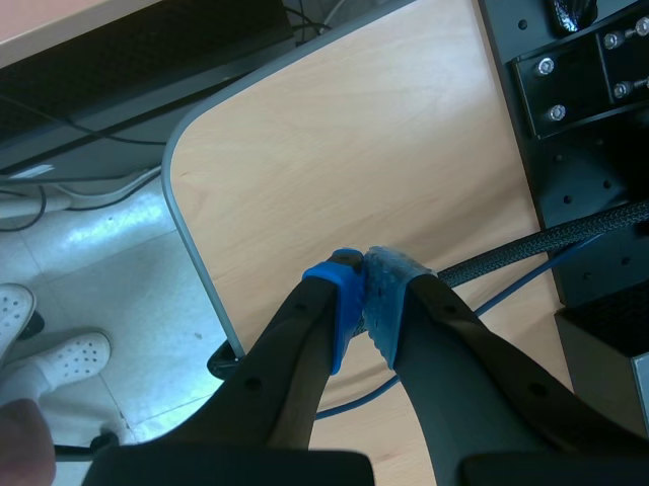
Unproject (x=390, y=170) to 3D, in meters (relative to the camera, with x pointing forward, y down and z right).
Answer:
(0.272, -0.055, 0.043)

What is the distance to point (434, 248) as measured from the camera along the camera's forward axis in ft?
0.934

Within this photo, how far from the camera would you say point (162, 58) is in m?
0.404

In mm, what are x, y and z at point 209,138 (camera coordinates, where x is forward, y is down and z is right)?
(262, -74, -78)

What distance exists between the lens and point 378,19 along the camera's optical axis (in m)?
0.254

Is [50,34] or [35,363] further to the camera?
[35,363]

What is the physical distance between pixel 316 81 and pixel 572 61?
0.161 metres

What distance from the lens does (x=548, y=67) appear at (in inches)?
9.74

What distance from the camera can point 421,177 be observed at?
27.4 centimetres

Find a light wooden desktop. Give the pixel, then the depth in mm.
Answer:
(355,133), 266 mm

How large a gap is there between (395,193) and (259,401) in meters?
0.228

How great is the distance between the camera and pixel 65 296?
3.198 feet

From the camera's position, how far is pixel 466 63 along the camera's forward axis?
10.30 inches

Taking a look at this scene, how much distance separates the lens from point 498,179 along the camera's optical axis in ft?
0.910

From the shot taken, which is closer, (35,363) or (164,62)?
(164,62)

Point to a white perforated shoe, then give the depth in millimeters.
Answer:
[61, 359], 930 millimeters

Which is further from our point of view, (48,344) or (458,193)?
(48,344)

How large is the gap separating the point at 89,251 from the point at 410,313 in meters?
1.041

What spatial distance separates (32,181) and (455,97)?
25.17 inches
